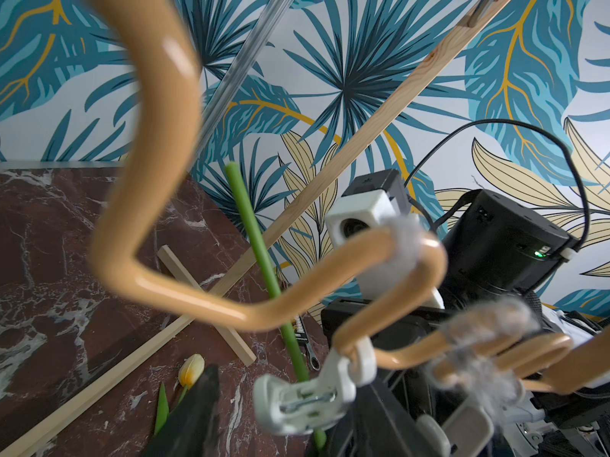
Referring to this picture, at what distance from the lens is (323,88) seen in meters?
0.658

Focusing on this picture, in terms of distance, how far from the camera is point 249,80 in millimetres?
705

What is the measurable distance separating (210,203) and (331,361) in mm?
724

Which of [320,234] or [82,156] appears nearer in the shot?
[82,156]

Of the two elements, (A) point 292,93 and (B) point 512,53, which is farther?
(A) point 292,93

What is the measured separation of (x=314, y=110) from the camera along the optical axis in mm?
675

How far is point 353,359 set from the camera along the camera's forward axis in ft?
0.284

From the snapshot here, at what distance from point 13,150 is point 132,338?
1.225ft

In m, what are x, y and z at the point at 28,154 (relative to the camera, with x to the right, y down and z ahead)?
(-0.503, -0.125, 0.427)

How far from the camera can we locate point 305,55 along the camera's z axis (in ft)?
2.139

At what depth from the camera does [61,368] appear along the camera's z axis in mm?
287

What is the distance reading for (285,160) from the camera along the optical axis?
2.381 feet

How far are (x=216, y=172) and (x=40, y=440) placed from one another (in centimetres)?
67.9

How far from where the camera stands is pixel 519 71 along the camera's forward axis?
549mm

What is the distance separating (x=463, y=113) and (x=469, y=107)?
1.5 cm

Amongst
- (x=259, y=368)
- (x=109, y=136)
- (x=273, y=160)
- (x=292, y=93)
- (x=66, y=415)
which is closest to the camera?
(x=66, y=415)

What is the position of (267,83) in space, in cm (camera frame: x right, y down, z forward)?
(-10.5, -37.1, 69.3)
